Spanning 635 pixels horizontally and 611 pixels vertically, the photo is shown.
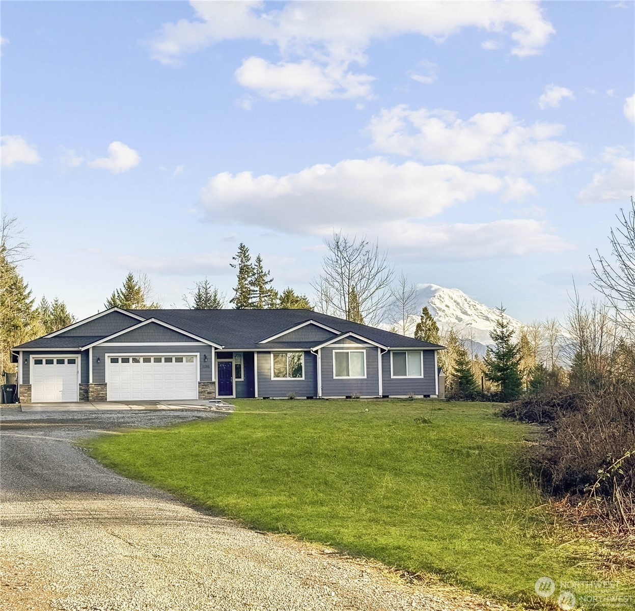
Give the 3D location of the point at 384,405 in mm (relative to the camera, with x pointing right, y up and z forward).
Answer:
(2772, -4127, 27203)

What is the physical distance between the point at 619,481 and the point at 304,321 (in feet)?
78.7

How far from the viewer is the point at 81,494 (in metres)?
10.3

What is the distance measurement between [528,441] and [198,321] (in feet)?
76.3

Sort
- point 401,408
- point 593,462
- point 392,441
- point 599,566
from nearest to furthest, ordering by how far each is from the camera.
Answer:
point 599,566 < point 593,462 < point 392,441 < point 401,408

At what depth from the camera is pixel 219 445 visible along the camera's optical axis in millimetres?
14758

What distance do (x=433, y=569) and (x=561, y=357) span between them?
34113 mm

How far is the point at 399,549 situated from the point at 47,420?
15.6m

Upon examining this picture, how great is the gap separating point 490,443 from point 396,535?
7.05 metres

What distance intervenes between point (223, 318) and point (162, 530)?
27.9 m

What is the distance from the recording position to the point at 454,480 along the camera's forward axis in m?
11.5

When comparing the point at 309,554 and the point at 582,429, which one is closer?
the point at 309,554

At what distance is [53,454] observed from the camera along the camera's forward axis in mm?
13977

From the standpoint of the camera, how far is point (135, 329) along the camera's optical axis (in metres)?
28.4

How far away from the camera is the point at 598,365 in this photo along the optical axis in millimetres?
18391

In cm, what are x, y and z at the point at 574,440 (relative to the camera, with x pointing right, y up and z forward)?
(415, -218, 1066)

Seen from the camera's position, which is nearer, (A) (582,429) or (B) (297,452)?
(A) (582,429)

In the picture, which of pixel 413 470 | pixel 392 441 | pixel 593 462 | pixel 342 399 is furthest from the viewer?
pixel 342 399

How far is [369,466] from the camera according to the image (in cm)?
1266

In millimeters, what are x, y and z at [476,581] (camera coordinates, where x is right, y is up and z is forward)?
(1600, -2768, 6621)

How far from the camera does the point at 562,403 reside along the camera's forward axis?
63.0 feet

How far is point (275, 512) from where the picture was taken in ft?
30.8

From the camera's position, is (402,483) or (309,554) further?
(402,483)
